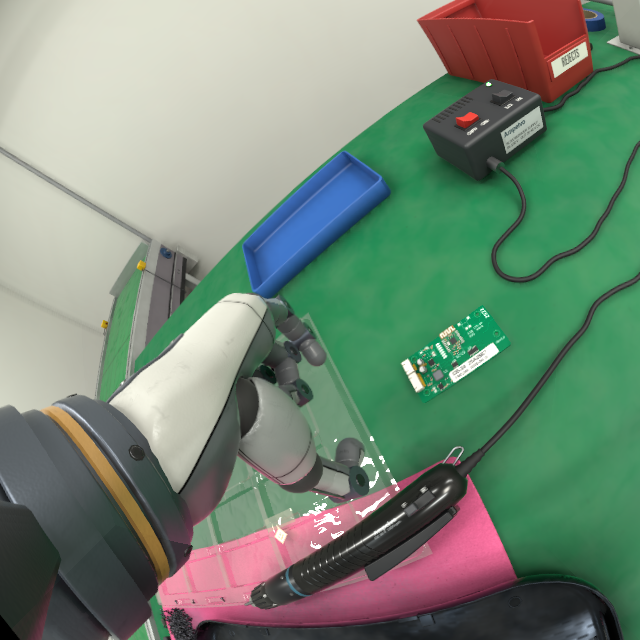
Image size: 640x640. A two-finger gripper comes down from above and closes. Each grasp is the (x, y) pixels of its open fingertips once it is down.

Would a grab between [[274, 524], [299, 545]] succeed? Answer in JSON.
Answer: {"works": true}

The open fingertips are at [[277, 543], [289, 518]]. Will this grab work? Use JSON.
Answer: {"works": true}

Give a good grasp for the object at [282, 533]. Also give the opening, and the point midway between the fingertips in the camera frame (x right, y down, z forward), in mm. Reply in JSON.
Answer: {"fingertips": [[274, 524], [298, 543]], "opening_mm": 37, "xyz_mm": [-35, 222, 260]}

